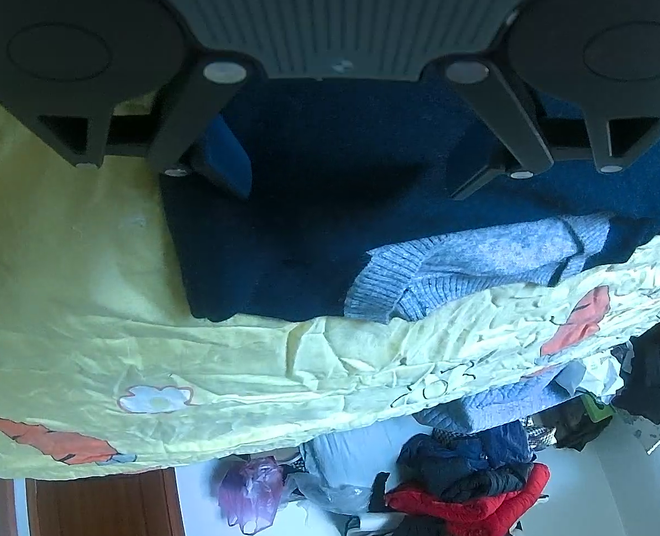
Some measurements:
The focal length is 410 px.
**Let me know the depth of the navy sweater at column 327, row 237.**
186 mm

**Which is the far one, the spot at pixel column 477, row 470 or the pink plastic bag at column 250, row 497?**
the pink plastic bag at column 250, row 497

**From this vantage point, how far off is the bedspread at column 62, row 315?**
186 mm

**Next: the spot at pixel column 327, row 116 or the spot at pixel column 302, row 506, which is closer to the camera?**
the spot at pixel column 327, row 116

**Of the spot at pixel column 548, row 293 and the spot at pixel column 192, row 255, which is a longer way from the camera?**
the spot at pixel column 548, row 293

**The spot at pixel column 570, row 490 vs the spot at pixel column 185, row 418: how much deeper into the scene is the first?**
1698 mm

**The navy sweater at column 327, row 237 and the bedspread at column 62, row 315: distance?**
147 mm

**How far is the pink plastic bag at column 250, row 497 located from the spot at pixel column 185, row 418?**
1506 mm

